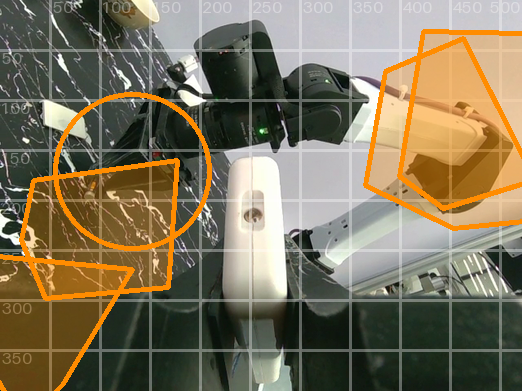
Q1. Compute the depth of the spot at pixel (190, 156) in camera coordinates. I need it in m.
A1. 0.359 meters.

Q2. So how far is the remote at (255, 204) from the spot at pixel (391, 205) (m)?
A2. 0.428 meters.

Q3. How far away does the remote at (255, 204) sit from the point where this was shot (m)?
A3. 0.092 meters.

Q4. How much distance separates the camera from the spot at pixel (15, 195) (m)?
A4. 0.273 meters.

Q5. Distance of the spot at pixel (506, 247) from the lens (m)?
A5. 0.896 meters.

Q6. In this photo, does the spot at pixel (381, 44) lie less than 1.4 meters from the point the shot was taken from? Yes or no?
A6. Yes.

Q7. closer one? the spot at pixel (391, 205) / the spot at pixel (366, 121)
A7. The spot at pixel (366, 121).

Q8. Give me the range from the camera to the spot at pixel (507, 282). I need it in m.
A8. 0.872 meters.

